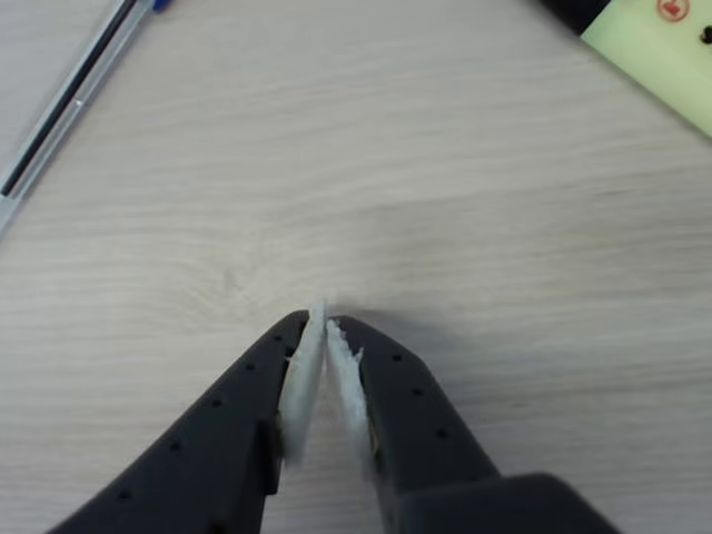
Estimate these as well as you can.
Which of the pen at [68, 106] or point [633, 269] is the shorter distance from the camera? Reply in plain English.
Of the pen at [68, 106] and point [633, 269], the camera is closer to point [633, 269].
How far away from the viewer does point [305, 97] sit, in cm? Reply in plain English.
Looking through the camera, point [305, 97] is about 13.0 centimetres away.
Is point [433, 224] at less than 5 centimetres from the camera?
Nope.
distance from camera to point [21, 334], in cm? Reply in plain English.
Along the camera's viewing axis, point [21, 334] is 13.8 centimetres out.
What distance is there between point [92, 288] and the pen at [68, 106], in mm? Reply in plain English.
distance from point [92, 288] to the pen at [68, 106] is roughly 70 millimetres
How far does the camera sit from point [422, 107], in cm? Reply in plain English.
Looking through the camera, point [422, 107] is about 12.3 centimetres away.
